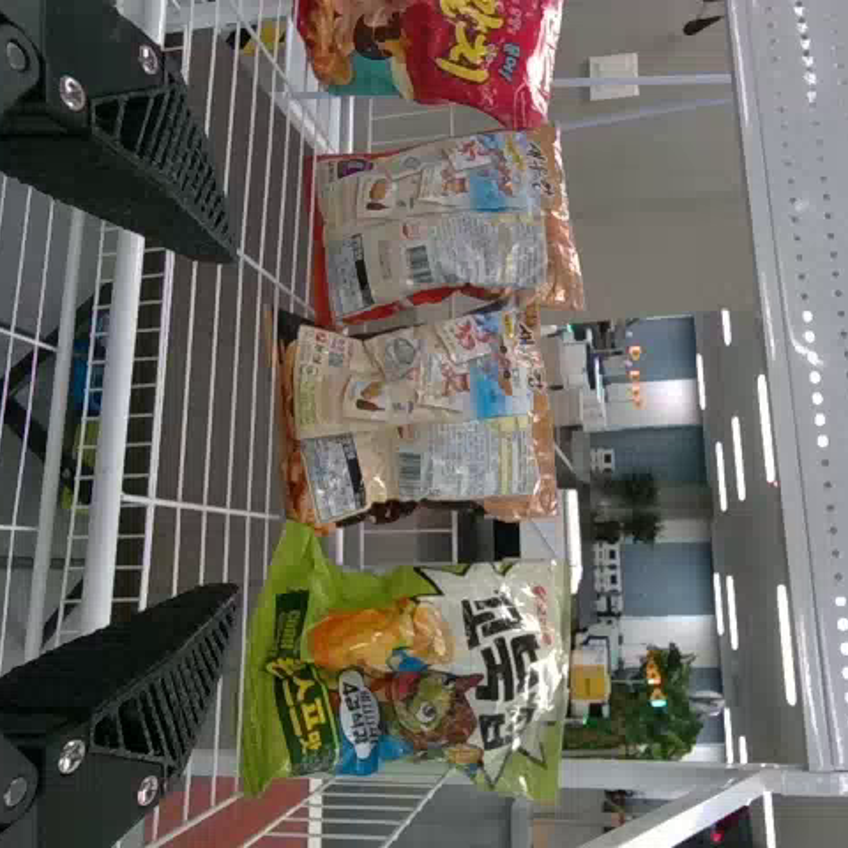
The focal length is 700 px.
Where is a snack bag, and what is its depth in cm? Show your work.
Location: (410, 663)
Edge pixels: (248, 657), (566, 673)
Apparent size = sqrt((566 - 248)^2 + (673 - 657)^2) = 318 px
Physical size ≈ 21.7 cm
Depth = focal length * physical size / apparent size = 700 * 21.7 / 318 = 47.8 cm
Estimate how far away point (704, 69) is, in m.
1.677
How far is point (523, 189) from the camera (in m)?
0.538
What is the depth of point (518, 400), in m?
0.507
